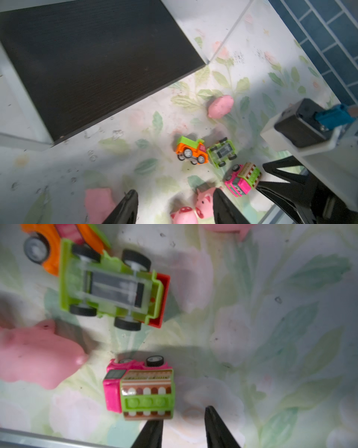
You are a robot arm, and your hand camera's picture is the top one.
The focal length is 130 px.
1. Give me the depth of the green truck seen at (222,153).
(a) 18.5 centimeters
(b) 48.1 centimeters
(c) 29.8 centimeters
(a) 18.5 centimeters
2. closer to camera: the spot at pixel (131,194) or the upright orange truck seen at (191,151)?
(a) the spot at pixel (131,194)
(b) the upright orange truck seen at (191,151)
(a) the spot at pixel (131,194)
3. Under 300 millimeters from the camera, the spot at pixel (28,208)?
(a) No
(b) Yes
(b) Yes
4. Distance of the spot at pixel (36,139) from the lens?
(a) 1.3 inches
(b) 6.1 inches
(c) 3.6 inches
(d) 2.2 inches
(b) 6.1 inches
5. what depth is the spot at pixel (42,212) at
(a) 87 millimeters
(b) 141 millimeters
(b) 141 millimeters
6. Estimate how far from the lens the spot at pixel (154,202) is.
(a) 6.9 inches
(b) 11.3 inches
(a) 6.9 inches
